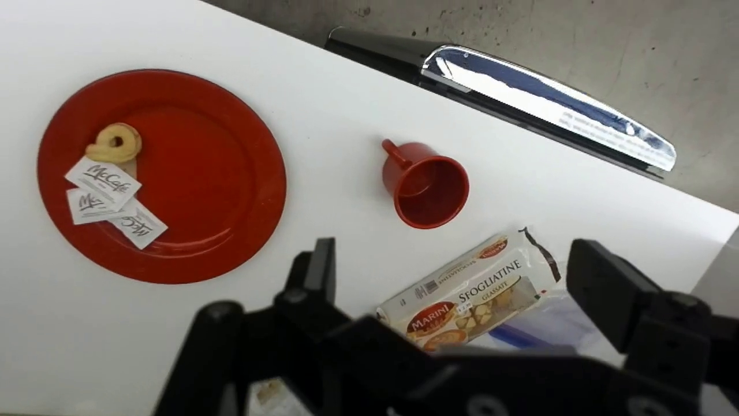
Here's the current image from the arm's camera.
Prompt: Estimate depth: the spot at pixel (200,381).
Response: 3.3 inches

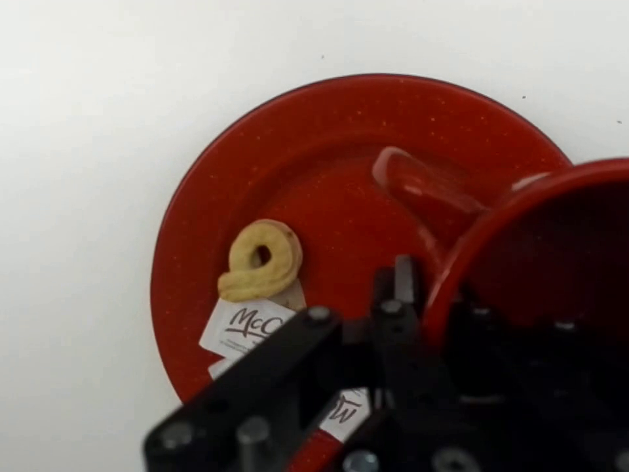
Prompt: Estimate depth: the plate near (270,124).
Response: 10.7 inches

